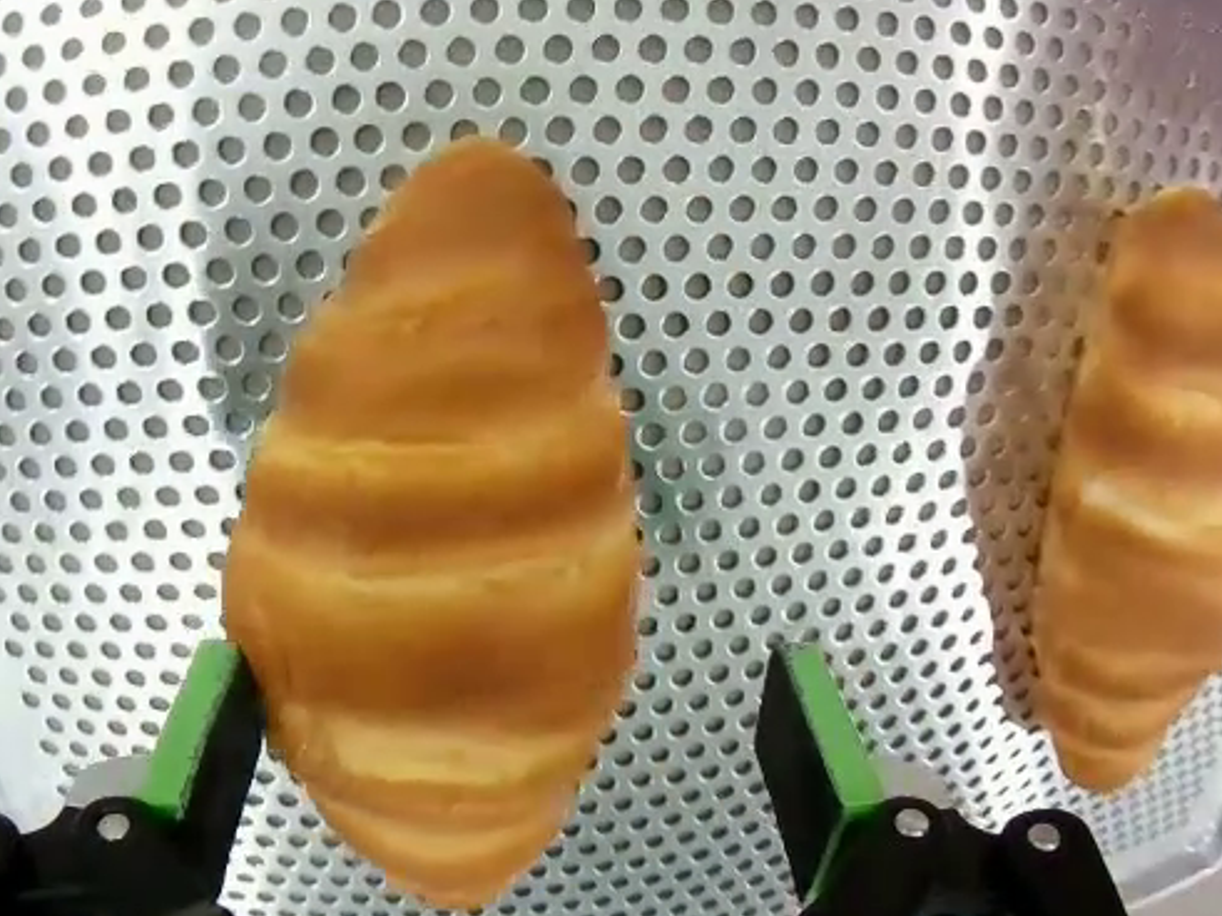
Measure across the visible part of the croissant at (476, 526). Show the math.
Real size ≈ 6.3 cm
Endpoints: (256, 445), (636, 586)
Size in the image = √((636 - 256)² + (586 - 445)²) = 405 px
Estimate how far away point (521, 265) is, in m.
0.13
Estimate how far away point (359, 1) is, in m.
0.14
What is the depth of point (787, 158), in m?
0.15
